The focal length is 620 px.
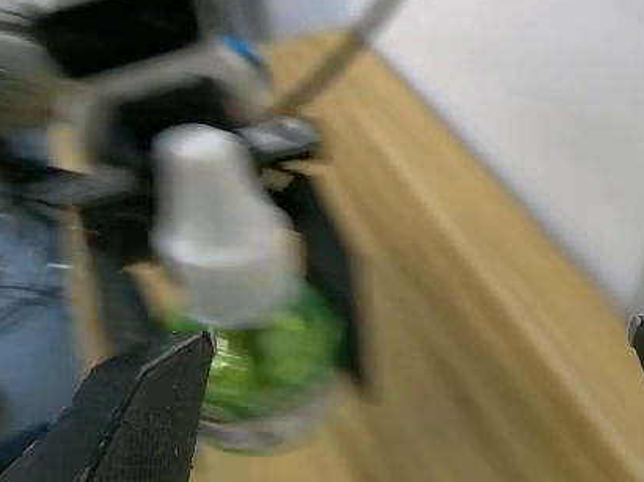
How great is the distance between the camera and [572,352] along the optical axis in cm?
32.8

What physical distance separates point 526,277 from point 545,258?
0.069 feet

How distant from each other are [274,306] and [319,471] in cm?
20.0

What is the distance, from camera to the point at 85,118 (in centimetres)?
18.4

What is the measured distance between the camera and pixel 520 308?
0.359 metres

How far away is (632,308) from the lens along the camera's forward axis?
35.0 cm

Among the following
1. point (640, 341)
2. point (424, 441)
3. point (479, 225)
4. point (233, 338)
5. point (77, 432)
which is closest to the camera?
point (77, 432)

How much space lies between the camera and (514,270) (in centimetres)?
38.2

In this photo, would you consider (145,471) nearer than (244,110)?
Yes

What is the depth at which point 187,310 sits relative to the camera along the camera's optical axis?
14.3 cm

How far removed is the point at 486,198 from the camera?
17.19 inches

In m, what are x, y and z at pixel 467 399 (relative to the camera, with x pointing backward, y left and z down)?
(-0.321, -0.078, 0.086)

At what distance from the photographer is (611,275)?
1.209 feet

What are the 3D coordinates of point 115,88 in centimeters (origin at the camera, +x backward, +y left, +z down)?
(-17.7, 5.7, -4.2)

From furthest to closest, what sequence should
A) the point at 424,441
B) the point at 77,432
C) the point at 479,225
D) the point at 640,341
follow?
the point at 479,225, the point at 424,441, the point at 640,341, the point at 77,432

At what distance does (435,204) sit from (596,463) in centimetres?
21.5

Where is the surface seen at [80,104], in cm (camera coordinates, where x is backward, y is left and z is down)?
(-18.2, 6.8, -3.9)

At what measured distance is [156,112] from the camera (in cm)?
18.0

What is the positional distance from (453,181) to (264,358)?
338mm

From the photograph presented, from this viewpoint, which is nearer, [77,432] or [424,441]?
[77,432]

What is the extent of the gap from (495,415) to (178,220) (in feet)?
0.779

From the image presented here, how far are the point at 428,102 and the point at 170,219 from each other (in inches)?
17.44

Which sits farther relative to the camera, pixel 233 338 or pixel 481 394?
pixel 481 394
